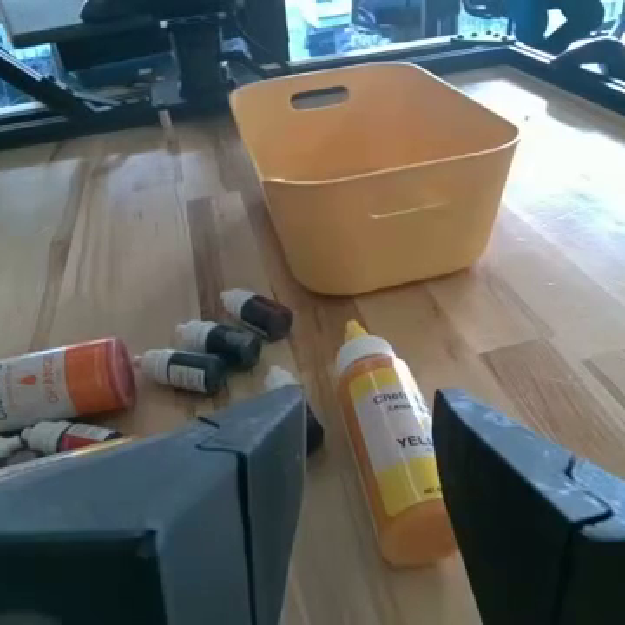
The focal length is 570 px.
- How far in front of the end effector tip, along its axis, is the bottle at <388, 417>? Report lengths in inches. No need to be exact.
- Approx. 3 in.
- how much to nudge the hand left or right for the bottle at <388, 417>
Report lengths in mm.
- Looks like 13 mm to the right.
